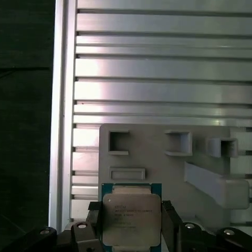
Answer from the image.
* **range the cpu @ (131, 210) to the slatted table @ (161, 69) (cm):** 27
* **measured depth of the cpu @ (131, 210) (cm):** 15
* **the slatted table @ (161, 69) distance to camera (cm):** 36
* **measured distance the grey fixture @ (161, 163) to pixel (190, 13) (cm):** 26
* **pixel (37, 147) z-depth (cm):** 118
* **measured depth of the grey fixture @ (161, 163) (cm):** 35
